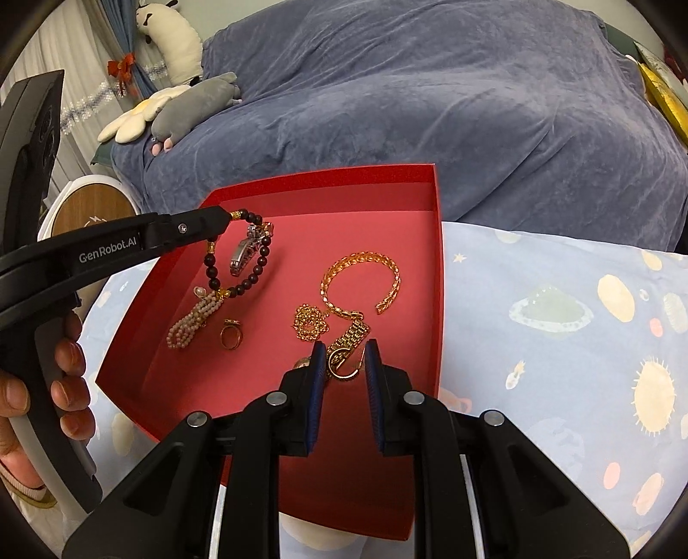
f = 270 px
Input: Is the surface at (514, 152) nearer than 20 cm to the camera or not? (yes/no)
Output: no
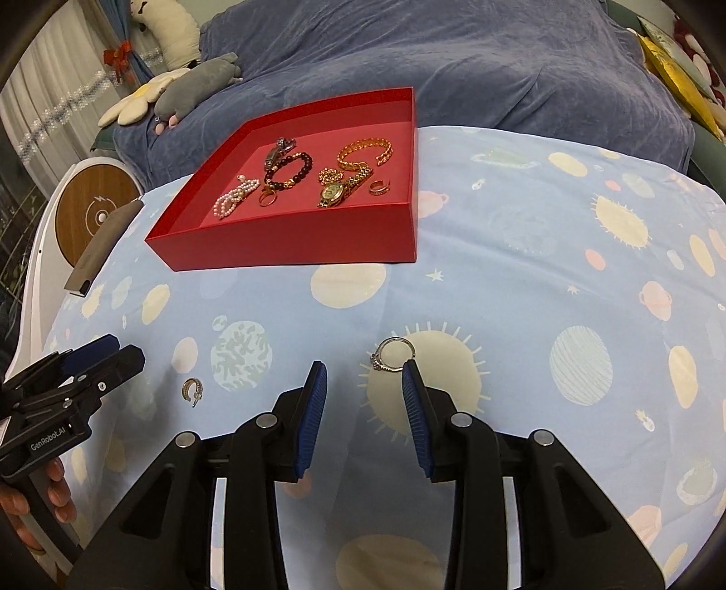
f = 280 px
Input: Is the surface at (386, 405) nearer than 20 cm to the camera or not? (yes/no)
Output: yes
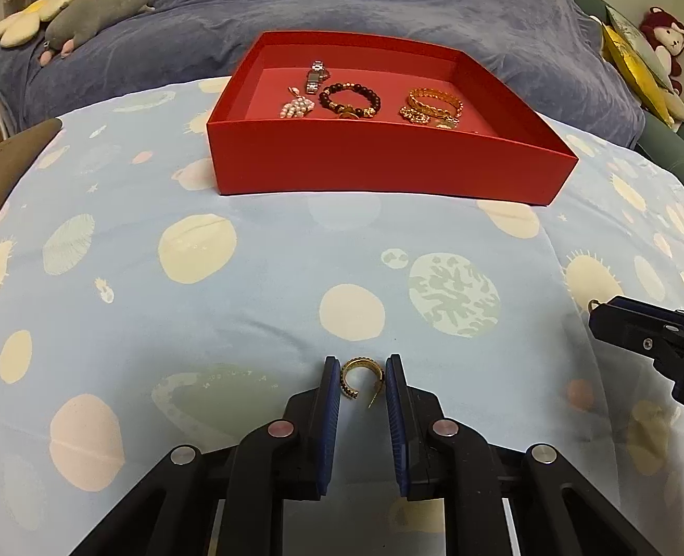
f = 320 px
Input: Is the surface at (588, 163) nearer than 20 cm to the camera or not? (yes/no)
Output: no
